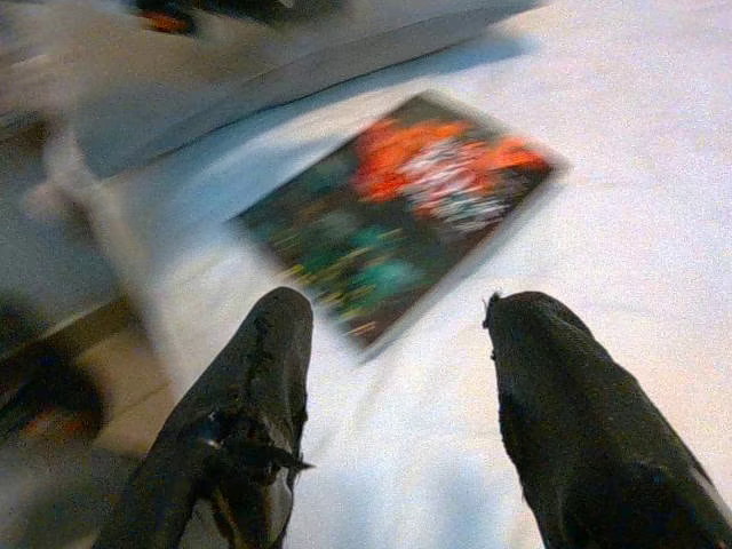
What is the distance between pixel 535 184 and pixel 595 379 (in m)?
0.296

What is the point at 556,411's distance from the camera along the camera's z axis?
0.233ft

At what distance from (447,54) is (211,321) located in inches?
13.35

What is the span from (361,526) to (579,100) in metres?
0.386

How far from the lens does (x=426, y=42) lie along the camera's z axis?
40.6cm

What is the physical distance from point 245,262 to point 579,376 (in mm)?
297

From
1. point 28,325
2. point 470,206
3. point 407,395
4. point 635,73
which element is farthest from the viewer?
point 28,325

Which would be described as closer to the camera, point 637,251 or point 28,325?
point 637,251

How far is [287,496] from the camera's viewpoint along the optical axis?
0.074 metres

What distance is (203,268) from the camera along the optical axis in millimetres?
350

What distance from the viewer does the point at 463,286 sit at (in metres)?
0.311

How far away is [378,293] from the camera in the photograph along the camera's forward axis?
0.298m

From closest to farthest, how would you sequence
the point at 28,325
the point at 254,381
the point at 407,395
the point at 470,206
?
the point at 254,381
the point at 407,395
the point at 470,206
the point at 28,325

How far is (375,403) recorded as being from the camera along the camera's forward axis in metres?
0.274

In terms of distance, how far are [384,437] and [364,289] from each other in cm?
9.1

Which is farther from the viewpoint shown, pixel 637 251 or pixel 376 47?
pixel 376 47

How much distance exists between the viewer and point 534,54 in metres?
0.453

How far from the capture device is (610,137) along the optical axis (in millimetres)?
381

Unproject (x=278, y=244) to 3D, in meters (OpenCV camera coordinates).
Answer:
(-0.061, -0.020, 0.338)

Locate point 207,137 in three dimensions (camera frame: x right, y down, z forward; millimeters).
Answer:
(-135, -118, 405)

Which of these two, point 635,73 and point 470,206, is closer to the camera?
point 470,206

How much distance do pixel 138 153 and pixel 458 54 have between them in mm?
311

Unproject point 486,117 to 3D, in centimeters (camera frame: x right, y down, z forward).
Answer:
(10.9, -13.5, 40.2)
